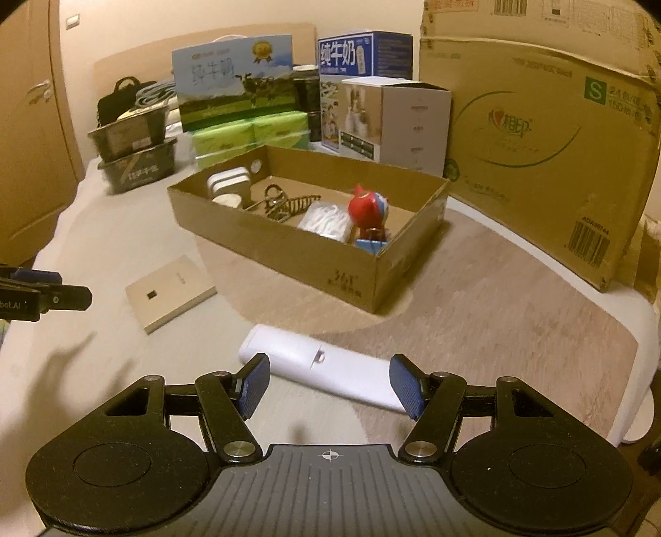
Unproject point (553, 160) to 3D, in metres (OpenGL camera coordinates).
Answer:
(0.278, 0.157, -0.288)

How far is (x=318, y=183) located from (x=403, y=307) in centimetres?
29.4

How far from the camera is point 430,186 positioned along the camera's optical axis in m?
0.38

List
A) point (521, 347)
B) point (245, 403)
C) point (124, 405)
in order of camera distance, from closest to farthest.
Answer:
point (124, 405), point (245, 403), point (521, 347)

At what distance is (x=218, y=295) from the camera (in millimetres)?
304

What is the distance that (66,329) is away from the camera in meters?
0.26

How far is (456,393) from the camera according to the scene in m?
0.08

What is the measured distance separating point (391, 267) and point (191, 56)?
604mm

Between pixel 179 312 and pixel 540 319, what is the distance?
36.5cm

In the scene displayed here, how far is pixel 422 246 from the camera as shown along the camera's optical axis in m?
0.35

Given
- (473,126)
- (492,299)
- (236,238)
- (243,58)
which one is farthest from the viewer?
(243,58)

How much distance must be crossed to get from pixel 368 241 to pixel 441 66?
0.33m

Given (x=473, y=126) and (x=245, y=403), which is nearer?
(x=245, y=403)

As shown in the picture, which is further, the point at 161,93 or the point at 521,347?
the point at 161,93

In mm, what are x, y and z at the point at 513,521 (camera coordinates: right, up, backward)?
(30, -39, -33)

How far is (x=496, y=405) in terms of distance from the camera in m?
0.07

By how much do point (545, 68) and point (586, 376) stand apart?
34.9 cm

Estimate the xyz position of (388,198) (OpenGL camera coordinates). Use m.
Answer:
(0.084, 0.127, -0.434)

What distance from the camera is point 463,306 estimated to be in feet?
0.93

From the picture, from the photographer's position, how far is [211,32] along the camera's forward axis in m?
1.16

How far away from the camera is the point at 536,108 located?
0.27 m

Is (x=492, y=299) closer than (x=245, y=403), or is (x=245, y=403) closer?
(x=245, y=403)

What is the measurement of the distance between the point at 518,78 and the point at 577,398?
0.37m
